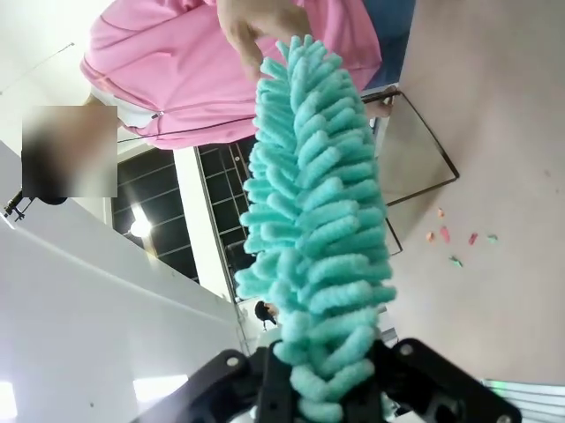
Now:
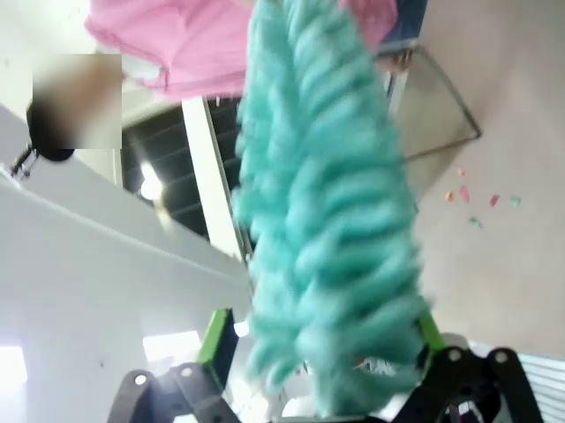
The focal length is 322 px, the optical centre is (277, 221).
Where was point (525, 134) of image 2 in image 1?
[500, 174]
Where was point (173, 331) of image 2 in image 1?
[163, 372]
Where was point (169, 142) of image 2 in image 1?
[159, 182]
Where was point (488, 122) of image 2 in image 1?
[465, 164]
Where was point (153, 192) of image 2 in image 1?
[142, 233]
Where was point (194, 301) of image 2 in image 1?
[184, 343]
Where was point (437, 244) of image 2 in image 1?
[422, 283]
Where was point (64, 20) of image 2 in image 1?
[58, 56]
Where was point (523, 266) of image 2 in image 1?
[504, 300]
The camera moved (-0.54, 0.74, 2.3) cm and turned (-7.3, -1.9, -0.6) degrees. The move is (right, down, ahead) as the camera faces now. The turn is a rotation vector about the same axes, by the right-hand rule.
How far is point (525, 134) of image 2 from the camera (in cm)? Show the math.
Match in image 1: (500, 174)
Lens distortion: too large to triangulate
Depth by eye: about 31.5 cm
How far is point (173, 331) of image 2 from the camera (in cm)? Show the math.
Match in image 1: (163, 372)
Lens distortion: too large to triangulate
Depth by eye: about 285.7 cm
